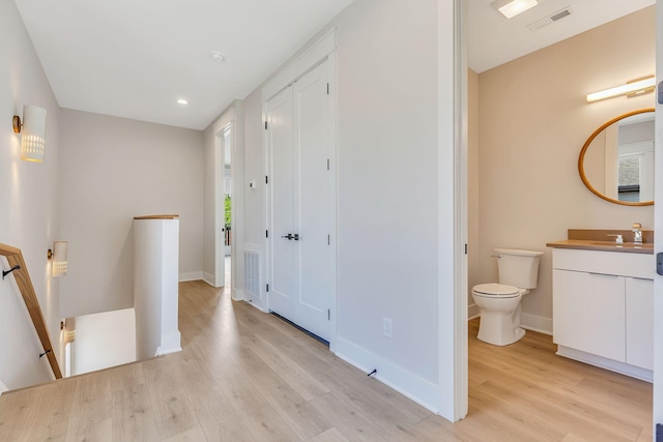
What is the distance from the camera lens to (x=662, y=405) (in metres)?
0.98

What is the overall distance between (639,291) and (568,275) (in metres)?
0.38

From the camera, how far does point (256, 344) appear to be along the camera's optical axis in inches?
99.1

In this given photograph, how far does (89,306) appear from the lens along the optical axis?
14.6 feet

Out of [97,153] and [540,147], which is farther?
[97,153]

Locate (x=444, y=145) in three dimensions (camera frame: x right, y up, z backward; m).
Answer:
(0.59, 0.40, -1.55)

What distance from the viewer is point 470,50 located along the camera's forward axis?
2.80m

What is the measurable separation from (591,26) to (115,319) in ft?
22.7

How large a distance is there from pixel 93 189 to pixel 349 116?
14.4ft

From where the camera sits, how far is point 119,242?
15.3 ft

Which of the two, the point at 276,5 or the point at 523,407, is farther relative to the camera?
the point at 276,5

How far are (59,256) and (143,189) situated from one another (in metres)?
1.62

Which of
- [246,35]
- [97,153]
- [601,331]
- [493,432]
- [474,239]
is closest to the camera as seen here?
[493,432]

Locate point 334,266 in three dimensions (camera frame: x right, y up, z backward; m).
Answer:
(0.02, -0.36, -2.36)

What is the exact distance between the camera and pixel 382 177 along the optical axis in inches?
76.1

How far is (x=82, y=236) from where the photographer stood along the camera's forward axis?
174 inches

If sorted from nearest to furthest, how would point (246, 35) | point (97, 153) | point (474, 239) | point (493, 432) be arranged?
point (493, 432) < point (246, 35) < point (474, 239) < point (97, 153)

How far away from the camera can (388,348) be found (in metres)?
1.90

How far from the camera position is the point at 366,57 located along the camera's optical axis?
2.06 m

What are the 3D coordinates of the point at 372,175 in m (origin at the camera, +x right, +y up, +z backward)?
(0.28, 0.31, -2.01)

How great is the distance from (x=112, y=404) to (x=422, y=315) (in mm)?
1853

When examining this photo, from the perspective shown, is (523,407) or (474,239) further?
(474,239)

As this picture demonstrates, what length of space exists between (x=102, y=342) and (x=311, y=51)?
17.7ft
